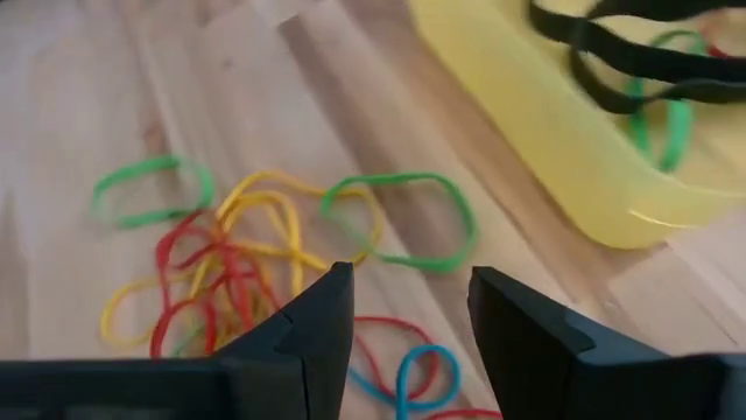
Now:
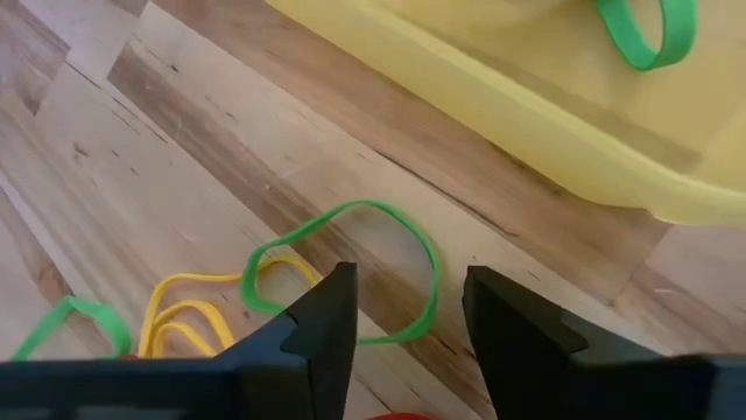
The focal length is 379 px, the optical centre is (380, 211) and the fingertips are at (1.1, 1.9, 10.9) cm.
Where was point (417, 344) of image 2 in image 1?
[435, 278]
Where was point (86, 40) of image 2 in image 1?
out of view
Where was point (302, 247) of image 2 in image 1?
[378, 192]
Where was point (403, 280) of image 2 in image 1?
[441, 236]
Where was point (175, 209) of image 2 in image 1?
[289, 131]
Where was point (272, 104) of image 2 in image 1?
[394, 95]
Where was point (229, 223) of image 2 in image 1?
[329, 156]
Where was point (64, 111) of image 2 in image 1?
[231, 32]
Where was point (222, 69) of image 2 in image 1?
[366, 57]
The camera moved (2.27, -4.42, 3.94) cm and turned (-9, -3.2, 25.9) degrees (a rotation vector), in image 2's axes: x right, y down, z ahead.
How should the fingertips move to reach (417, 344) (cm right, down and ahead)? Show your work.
Same point in image 1: (435, 278)
Lens distortion: small
With the camera's turn undone = (435, 278) rotated by (9, 3.2, -25.9) degrees = (466, 185)
Shift in y = 185 - 344 = -159 px
Pixels from centre = 185 - 211 = -26 px
Depth = (focal length * move down - pixels from centre * move ahead) / shift = (379 * (-4.42) - (-26) * 3.94) / (-159) = (-1675.18 - (-102.44)) / (-159) = -1572.74 / (-159) = 9.9 cm
Right of the camera = (x - centre x) * depth / focal length = (417 - 380) * 9.9 / 379 = 1.0 cm
Down from the camera = (y - centre y) * depth / focal length = (344 - 211) * 9.9 / 379 = 3.5 cm
From the fingertips = (right, down, depth) - fingertips = (1.0, 3.5, 9.9) - (1.1, 1.9, 10.9) = (-0.1, 1.6, -1.0) cm
If I closed now, would that point be between the fingertips? maybe
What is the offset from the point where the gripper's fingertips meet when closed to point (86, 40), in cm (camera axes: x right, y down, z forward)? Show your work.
Same point in image 1: out of view, so can't triangulate
Depth by eye ≈ 16.7 cm
Right of the camera ≈ -13.1 cm
Down from the camera ≈ -7.7 cm
From the fingertips = (right, down, depth) - fingertips = (-13.1, -7.7, 16.7) - (1.1, 1.9, 10.9) = (-14.2, -9.6, 5.8) cm
If I closed now, would that point be between the fingertips? no
